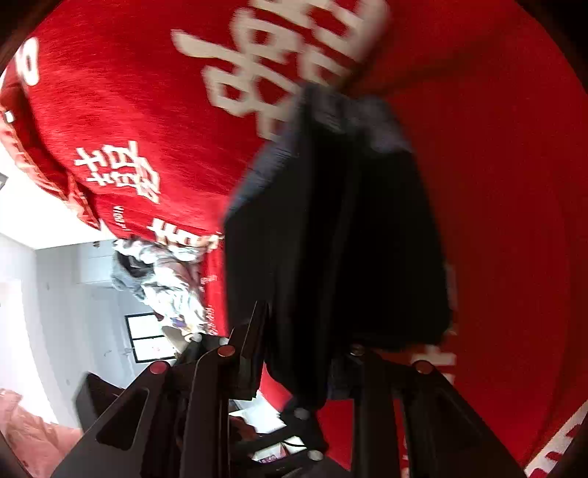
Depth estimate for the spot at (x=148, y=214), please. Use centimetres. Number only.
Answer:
66.2
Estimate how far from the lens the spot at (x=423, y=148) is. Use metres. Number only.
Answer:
0.146
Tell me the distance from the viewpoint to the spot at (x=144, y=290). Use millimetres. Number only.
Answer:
924
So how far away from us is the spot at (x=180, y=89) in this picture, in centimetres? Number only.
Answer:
18.0
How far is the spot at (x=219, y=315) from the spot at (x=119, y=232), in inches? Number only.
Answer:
23.8
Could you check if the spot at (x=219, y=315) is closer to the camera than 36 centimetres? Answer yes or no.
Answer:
no
